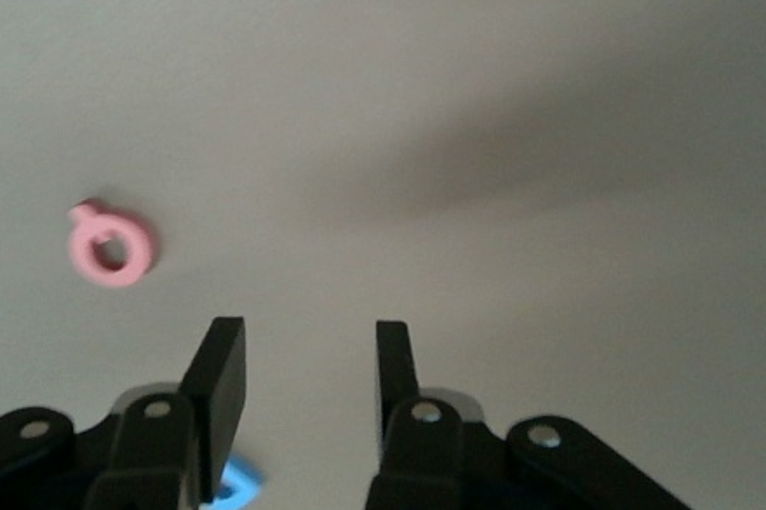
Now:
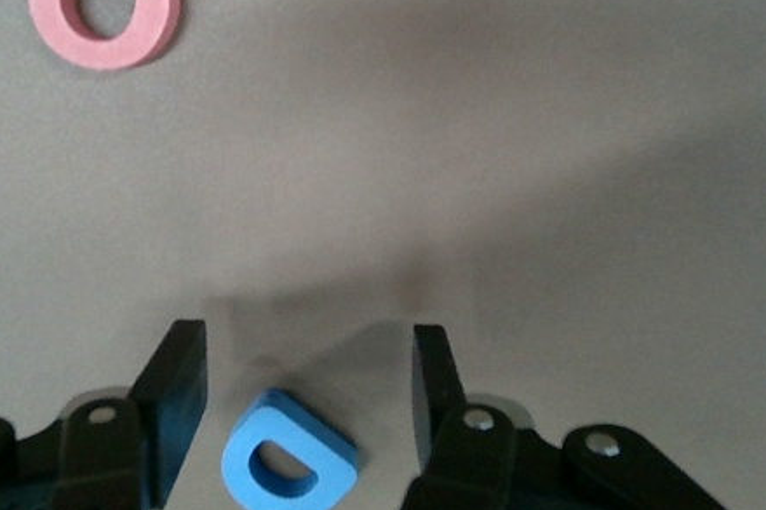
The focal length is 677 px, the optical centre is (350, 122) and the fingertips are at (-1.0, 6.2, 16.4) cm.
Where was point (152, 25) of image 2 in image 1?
[144, 258]
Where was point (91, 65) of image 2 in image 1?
[110, 285]
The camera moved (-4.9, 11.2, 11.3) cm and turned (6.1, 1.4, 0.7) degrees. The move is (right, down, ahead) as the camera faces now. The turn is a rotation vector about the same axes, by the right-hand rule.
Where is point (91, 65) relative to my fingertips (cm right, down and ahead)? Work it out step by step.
Match in image 1: (110, 285)
Lens distortion: small
Without the rotation = (110, 285) rotated by (-6.1, -1.4, -0.7) degrees = (86, 369)
Shift in y = 369 - 65 = 304 px
Pixels from centre = 369 - 122 = 247 px
Depth = (focal length * move down - pixels from centre * move ahead) / shift = (677 * 11.2 - 247 * 11.3) / 304 = (7582.4 - 2791.1) / 304 = 4791.3 / 304 = 15.8 cm
Right of the camera = (x - centre x) * depth / focal length = (91 - 350) * 15.8 / 677 = -6.0 cm
Down from the camera = (y - centre y) * depth / focal length = (65 - 122) * 15.8 / 677 = -1.3 cm
From the fingertips = (right, down, depth) - fingertips = (-6.0, -1.3, 15.8) - (-1.0, 6.2, 16.4) = (-5.0, -7.5, -0.6) cm
Between the fingers? no
